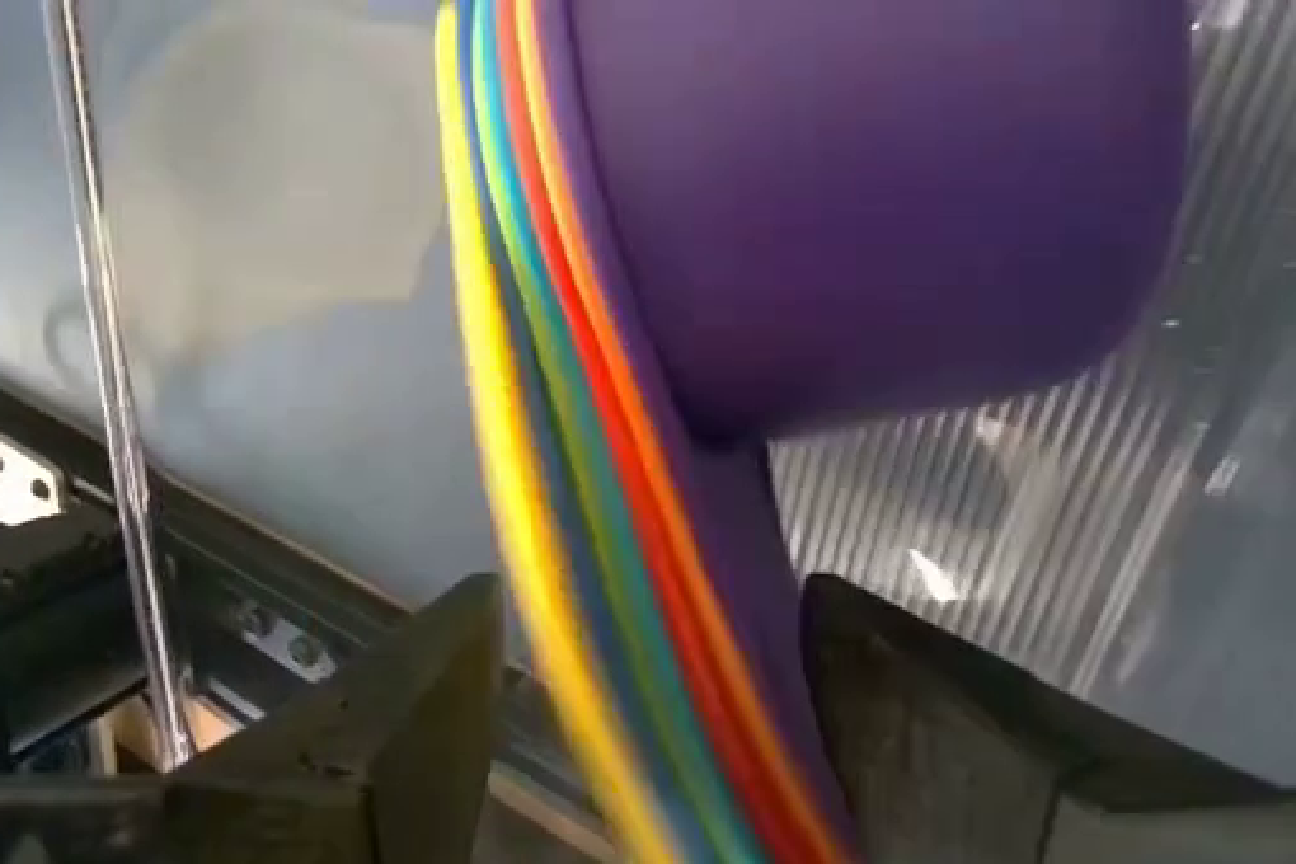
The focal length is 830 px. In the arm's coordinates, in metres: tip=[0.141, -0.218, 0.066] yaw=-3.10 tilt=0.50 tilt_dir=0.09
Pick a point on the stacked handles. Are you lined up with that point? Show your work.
Stacked handles: at (611, 649)
Where the gripper would land: (655, 612)
Offset right in the picture ~ 0.003 m
Offset up in the picture ~ 0.007 m (measured in the arm's xy plane; from this camera angle, the point appears below the landing spot)
Picture right, in the arm's axes = (cos(yaw), sin(yaw)) = (cos(-3.10), sin(-3.10)) = (-0.999, -0.042)
Picture up, in the arm's axes = (-sin(yaw), cos(yaw)) = (0.042, -0.999)
Move = offset right * picture right + offset up * picture up = 0.003 * (-0.999, -0.042) + 0.007 * (0.042, -0.999) = (-0.003, -0.007) m
Goal = tip + move = (0.141, -0.218) + (-0.003, -0.007) = (0.138, -0.225) m
Length of the move = sqrt((-0.003)**2 + (-0.007)**2) = 0.008 m
Lined up (within 0.02 m)? 0.008 < 0.02, so yes
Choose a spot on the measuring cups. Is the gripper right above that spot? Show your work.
Measuring cups: at (877, 202)
Where the gripper would land: (655, 612)
Offset right in the picture ~ 0.022 m
Offset up in the picture ~ 0.053 m
Picture right, in the arm's axes = (cos(yaw), sin(yaw)) = (cos(-3.10), sin(-3.10)) = (-0.999, -0.042)
Picture up, in the arm's axes = (-sin(yaw), cos(yaw)) = (0.042, -0.999)
Move = offset right * picture right + offset up * picture up = 0.022 * (-0.999, -0.042) + 0.053 * (0.042, -0.999) = (-0.020, -0.054) m
Goal = tip + move = (0.141, -0.218) + (-0.020, -0.054) = (0.121, -0.272) m
Length of the move = sqrt((-0.020)**2 + (-0.054)**2) = 0.058 m
Lined up (within 0.02 m)? 0.058 >= 0.02, so no
